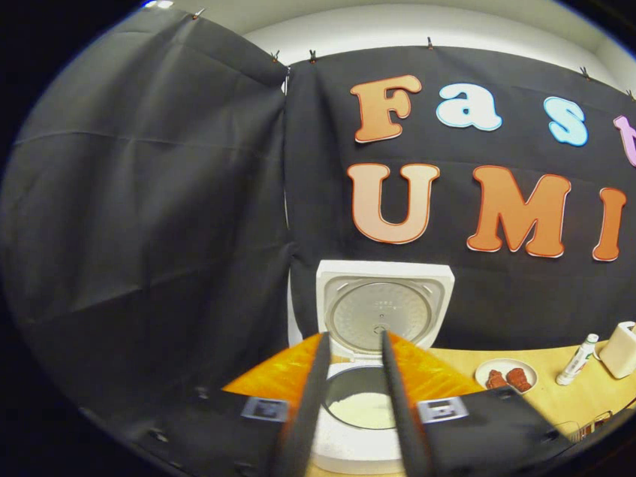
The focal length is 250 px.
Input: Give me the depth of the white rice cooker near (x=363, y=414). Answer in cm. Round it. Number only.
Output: 36
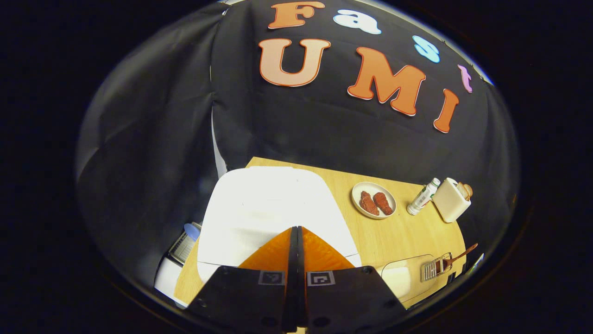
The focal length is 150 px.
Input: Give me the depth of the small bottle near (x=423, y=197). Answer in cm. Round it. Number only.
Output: 42
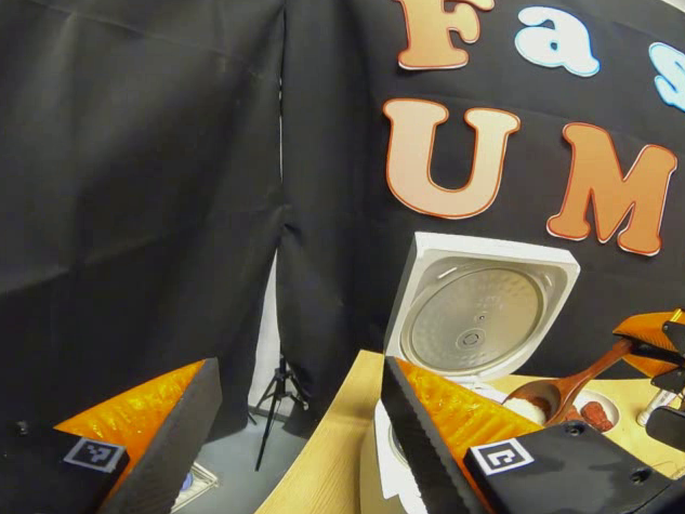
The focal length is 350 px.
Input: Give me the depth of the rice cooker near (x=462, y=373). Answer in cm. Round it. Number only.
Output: 49
